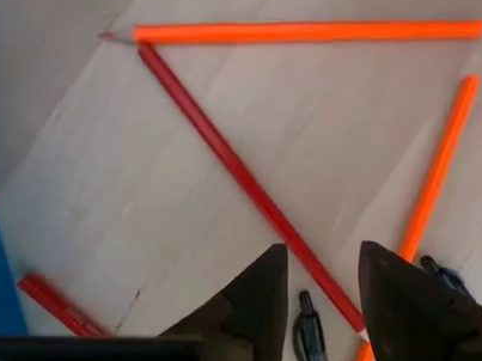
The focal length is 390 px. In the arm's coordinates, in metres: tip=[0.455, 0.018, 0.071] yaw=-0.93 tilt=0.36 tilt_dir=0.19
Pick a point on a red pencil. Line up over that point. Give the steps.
Red pencil: pixel (239, 177)
Going straight down, the gripper lands at: (278, 230)
Offset right in the picture ≈ -0.017 m
Offset up in the picture ≈ 0.024 m
Picture right, in the arm's axes = (cos(yaw), sin(yaw)) = (cos(-0.93), sin(-0.93)) = (0.598, -0.802)
Picture up, in the arm's axes = (-sin(yaw), cos(yaw)) = (0.802, 0.598)
Move = offset right × picture right + offset up × picture up = -0.017 × (0.598, -0.802) + 0.024 × (0.802, 0.598) = (0.009, 0.028) m
Goal = tip + move = (0.455, 0.018) + (0.009, 0.028) = (0.464, 0.046) m
Length of the move = √(0.009² + 0.028²) = 0.029 m
Lined up already (within 0.02 m)? 0.029 ≥ 0.02, so no
